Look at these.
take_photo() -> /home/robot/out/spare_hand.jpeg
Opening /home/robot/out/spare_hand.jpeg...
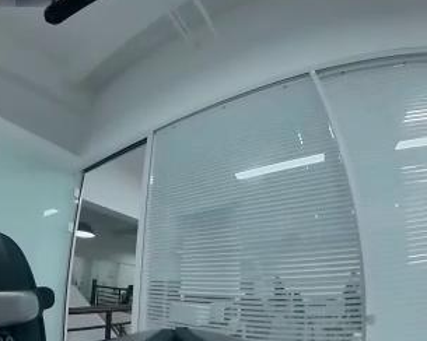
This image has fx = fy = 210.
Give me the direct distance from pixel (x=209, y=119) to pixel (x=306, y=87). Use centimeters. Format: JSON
{"result_cm": 56.5}
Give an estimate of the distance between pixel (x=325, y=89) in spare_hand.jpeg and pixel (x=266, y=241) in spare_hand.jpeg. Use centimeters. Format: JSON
{"result_cm": 83.8}
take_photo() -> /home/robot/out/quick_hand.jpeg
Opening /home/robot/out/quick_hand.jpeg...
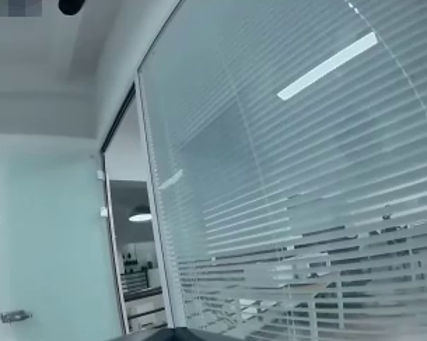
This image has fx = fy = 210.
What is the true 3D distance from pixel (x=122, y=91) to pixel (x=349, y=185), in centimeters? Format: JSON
{"result_cm": 134.4}
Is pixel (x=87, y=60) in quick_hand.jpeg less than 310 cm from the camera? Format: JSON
{"result": true}
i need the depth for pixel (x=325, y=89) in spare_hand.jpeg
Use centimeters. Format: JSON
{"result_cm": 110.3}
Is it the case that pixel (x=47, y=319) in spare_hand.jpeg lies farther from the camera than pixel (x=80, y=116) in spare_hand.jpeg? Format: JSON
{"result": false}
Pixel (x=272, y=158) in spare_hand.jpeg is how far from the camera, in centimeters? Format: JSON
{"result_cm": 103.8}
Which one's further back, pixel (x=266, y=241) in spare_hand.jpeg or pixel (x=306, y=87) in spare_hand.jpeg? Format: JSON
{"result": "pixel (x=306, y=87) in spare_hand.jpeg"}
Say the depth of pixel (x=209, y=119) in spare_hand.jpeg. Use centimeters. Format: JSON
{"result_cm": 132.4}
